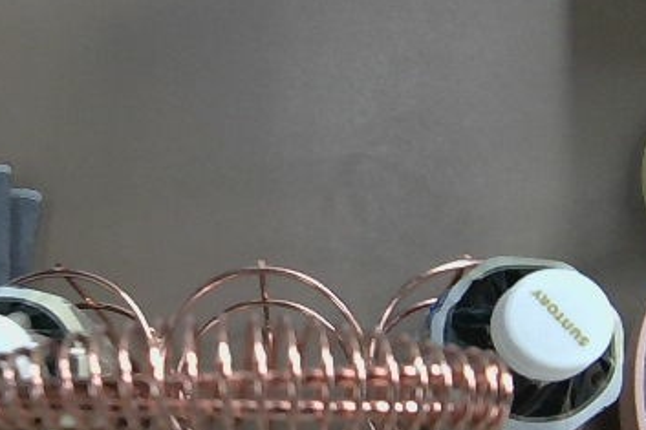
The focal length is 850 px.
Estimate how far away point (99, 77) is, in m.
0.517
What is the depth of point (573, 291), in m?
0.251
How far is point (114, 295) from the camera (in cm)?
47.7
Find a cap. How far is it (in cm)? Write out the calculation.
Location: (551, 324)
Edges: (512, 285), (590, 363)
Apparent span = √((590 - 512)² + (363 - 285)²) = 110 px
True span ≈ 3.1 cm
Depth = focal length × true span / apparent span = 850 × 3.1 / 110 = 24.0 cm
